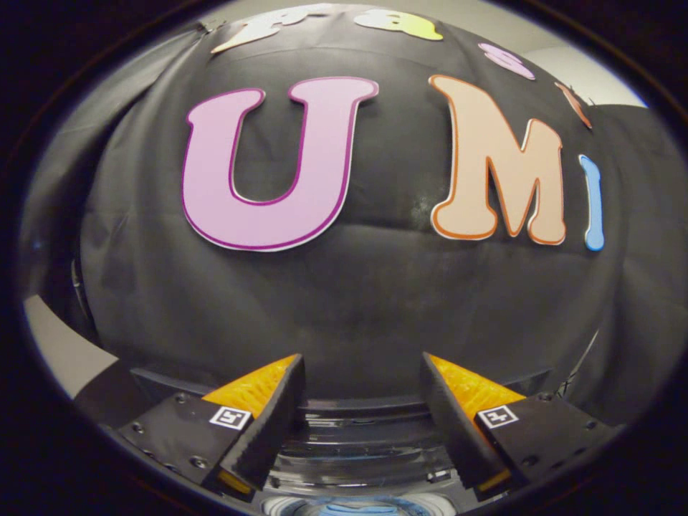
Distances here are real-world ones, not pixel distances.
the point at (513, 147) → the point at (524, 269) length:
23cm
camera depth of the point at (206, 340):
34cm
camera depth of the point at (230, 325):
33cm
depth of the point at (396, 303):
32cm
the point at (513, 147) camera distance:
26cm
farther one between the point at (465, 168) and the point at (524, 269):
the point at (524, 269)
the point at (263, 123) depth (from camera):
27cm
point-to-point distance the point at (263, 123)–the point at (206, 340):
41cm
